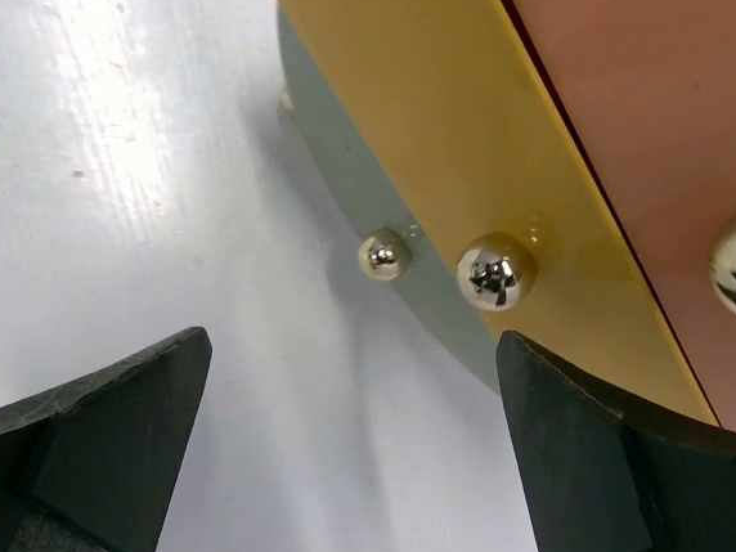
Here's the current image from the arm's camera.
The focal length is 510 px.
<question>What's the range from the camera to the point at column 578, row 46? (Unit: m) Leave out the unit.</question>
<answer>0.094</answer>
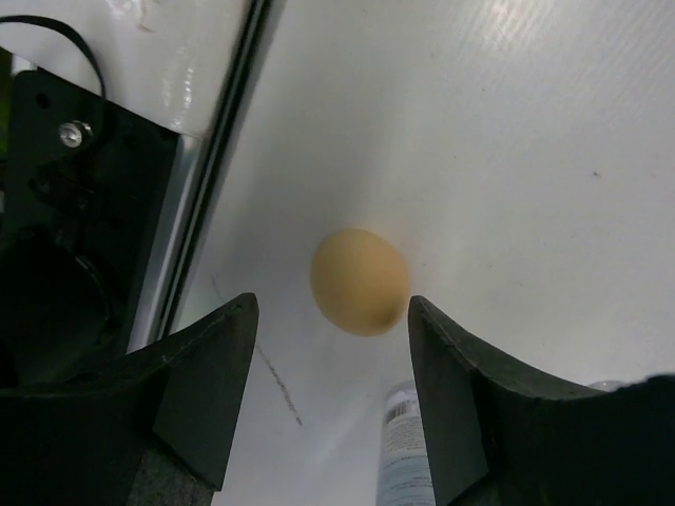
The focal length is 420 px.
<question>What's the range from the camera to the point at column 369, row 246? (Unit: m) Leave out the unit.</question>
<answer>0.182</answer>
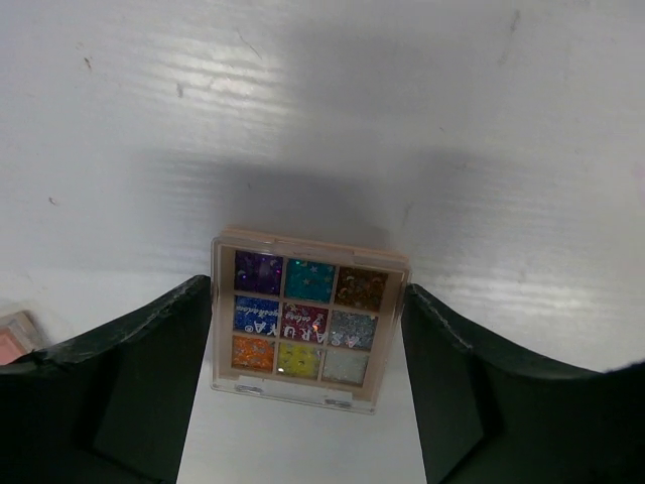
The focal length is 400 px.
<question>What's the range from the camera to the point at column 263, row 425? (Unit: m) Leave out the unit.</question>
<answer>0.188</answer>
